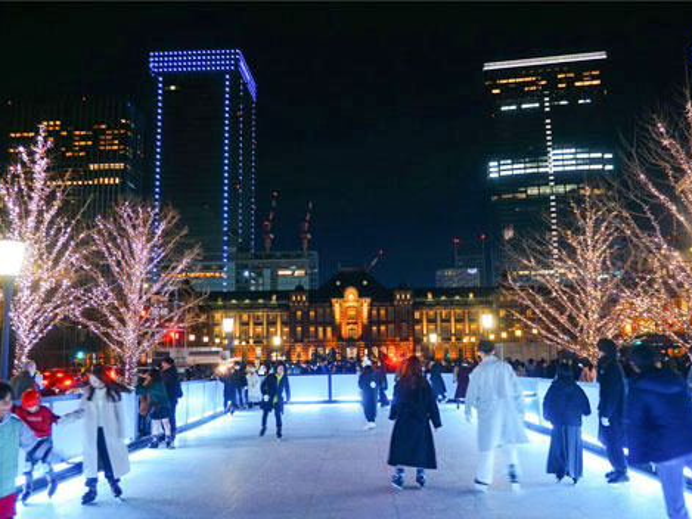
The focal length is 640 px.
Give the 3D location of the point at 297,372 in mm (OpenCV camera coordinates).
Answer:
(-2921, 6778, 38659)

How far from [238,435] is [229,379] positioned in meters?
6.40

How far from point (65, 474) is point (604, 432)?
734cm

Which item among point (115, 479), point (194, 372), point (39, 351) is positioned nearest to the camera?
point (115, 479)

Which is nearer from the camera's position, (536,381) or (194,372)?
(536,381)

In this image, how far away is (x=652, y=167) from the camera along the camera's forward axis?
19839 mm

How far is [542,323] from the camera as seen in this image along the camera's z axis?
2637 inches

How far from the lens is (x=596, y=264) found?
24.3 meters

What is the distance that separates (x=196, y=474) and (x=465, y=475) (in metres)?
3.81

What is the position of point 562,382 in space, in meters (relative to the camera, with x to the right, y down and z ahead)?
(2.87, 1.63, 8.48)

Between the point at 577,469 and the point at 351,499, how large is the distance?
292 cm

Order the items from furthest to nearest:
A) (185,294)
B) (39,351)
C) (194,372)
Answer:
(185,294) > (39,351) > (194,372)

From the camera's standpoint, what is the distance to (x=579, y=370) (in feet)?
52.2

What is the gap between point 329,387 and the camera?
26322 mm

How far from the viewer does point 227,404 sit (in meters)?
20.7

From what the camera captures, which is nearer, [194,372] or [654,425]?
[654,425]

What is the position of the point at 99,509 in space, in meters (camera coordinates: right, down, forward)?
(-2.71, 2.75, 7.10)

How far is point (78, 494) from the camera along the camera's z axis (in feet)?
26.3

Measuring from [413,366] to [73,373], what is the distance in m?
26.9

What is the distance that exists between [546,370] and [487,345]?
12687mm

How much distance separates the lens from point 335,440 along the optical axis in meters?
13.3

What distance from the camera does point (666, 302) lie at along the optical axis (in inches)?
820

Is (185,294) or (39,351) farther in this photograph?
(185,294)
